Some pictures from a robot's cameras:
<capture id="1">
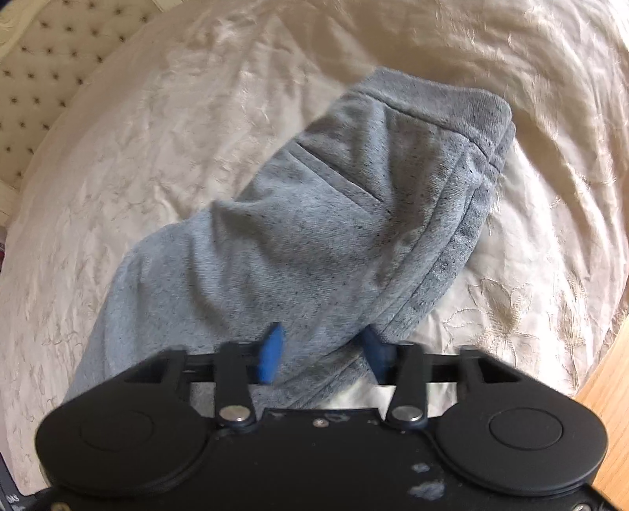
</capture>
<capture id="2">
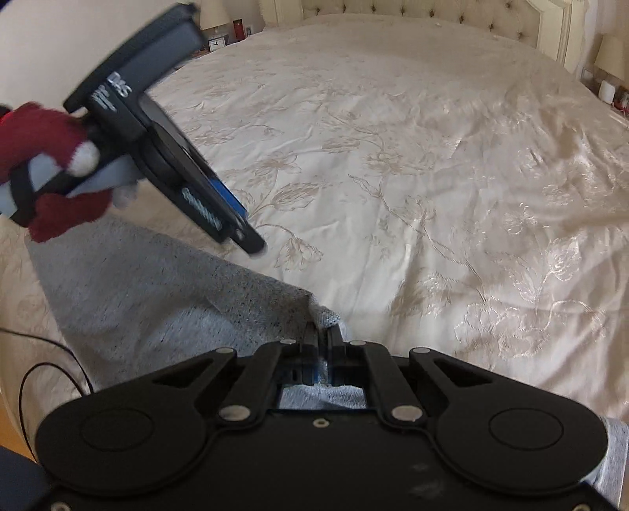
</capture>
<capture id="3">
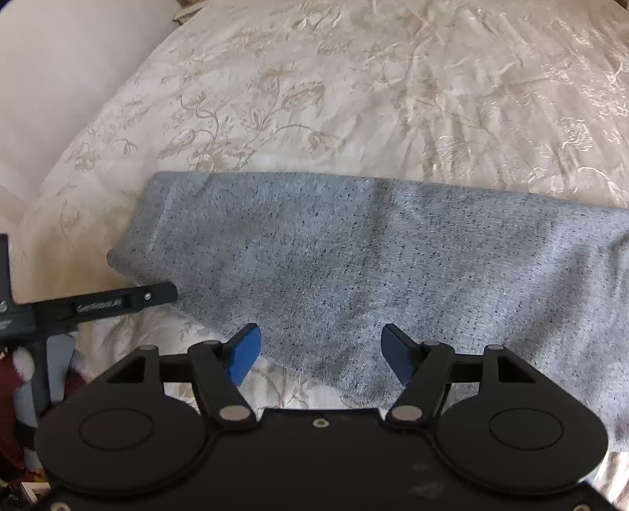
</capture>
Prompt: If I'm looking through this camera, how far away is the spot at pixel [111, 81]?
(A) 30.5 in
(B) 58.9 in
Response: (A)

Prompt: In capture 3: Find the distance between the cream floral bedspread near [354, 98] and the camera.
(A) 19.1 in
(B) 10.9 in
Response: (B)

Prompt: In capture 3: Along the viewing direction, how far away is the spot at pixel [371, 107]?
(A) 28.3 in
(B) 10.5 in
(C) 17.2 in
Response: (B)

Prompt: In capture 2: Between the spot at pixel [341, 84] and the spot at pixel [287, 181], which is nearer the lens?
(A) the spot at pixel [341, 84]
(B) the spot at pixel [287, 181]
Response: (B)

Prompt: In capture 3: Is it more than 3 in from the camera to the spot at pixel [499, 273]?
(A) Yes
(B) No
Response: (A)

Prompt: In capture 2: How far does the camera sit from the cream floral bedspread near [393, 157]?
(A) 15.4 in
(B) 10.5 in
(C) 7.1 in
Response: (A)

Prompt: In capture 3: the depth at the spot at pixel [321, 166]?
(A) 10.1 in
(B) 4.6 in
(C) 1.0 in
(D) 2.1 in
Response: (A)

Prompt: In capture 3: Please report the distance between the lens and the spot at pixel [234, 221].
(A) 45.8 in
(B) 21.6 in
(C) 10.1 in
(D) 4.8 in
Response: (C)

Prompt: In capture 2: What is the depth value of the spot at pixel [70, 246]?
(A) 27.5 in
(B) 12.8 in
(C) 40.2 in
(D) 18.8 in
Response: (B)

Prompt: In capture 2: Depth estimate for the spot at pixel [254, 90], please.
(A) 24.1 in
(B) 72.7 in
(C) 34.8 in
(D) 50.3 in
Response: (A)

